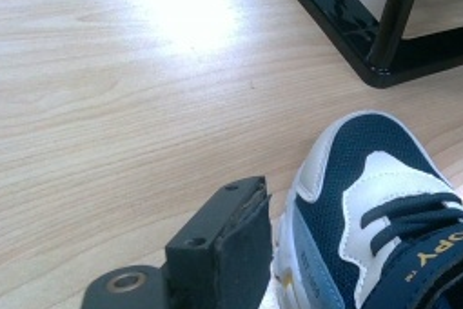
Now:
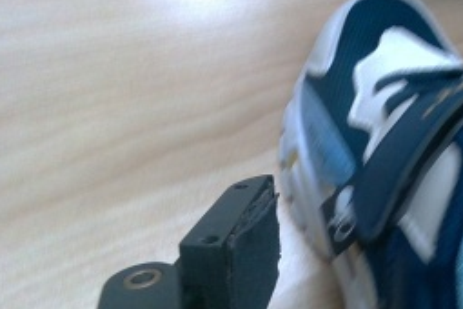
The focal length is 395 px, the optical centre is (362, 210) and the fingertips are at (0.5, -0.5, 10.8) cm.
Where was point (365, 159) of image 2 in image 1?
[355, 300]
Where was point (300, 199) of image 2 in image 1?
out of view
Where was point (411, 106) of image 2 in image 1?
[395, 254]
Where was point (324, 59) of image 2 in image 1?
[312, 187]
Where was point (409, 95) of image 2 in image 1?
[392, 237]
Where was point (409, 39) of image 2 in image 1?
[392, 163]
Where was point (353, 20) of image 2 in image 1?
[339, 145]
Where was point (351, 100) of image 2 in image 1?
[341, 230]
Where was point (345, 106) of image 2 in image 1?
[335, 238]
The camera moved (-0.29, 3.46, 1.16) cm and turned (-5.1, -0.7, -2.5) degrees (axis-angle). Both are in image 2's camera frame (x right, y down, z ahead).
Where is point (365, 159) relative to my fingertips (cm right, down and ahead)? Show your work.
Match in image 1: (355, 300)
Lens distortion: small
With the camera's turn undone = (355, 300) rotated by (5.1, 0.7, 2.5) degrees = (357, 263)
Parallax in y = 263 − 159 = 104 px
Pixels from centre = 263 − 210 = 53 px
Depth = (focal length × move down − pixels from centre × move ahead) ÷ parallax = (395 × 3.46 − 53 × 1.16) ÷ 104 = (1366.7 − 61.48) ÷ 104 = 1305.22 ÷ 104 = 12.6 cm
Right of the camera = (x − centre x) × depth ÷ focal length = (365 − 362) × 12.6 ÷ 395 = 0.1 cm
Down from the camera = (y − centre y) × depth ÷ focal length = (159 − 210) × 12.6 ÷ 395 = -1.6 cm
Offset = (right, down, depth) − fingertips = (0.1, -1.6, 12.6) − (0.5, -0.5, 10.8) = (-0.4, -1.1, 1.8) cm
Between the fingers? no
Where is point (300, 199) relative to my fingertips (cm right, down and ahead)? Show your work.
Match in image 1: out of view, so can't triangulate
Depth by eye ≈ 16.2 cm
Right of the camera = (x − centre x) × depth ÷ focal length = (300 − 362) × 16.2 ÷ 395 = -2.5 cm
Down from the camera = (y − centre y) × depth ÷ focal length = (199 − 210) × 16.2 ÷ 395 = -0.5 cm
Offset = (right, down, depth) − fingertips = (-2.5, -0.5, 16.2) − (0.5, -0.5, 10.8) = (-3.0, 0.0, 5.4) cm
Between the fingers? no
